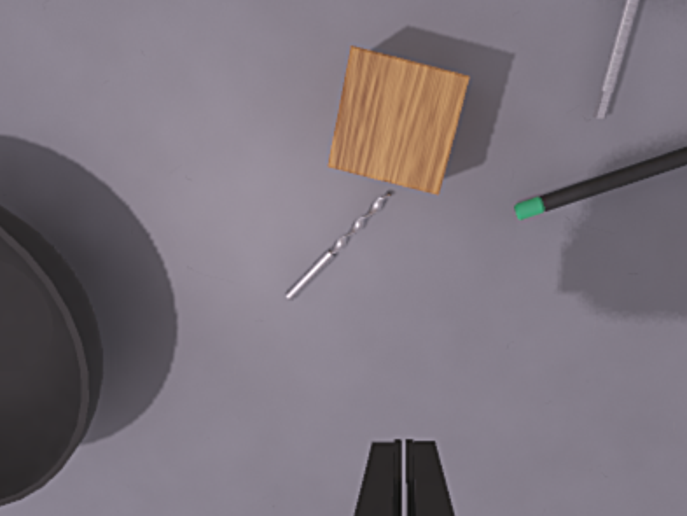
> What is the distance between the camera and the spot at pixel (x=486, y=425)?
Approximately 287 mm
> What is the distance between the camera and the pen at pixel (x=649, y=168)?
Approximately 241 mm
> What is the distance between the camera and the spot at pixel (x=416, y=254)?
Approximately 272 mm
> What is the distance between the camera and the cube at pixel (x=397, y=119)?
Approximately 220 mm
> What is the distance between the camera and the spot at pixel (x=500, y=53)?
Approximately 247 mm
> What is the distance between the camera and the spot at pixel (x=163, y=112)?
Approximately 275 mm
